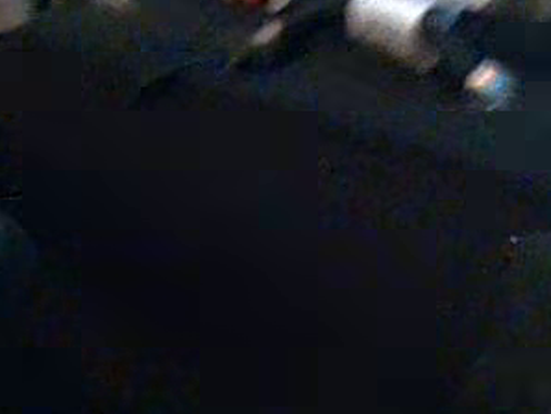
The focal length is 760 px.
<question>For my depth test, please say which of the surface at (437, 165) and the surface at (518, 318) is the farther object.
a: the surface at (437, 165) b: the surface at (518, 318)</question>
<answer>a</answer>
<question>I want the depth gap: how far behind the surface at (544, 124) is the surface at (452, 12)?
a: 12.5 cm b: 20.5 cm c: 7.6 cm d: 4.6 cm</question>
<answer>c</answer>
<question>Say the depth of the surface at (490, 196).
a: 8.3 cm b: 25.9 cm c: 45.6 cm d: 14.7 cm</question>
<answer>c</answer>
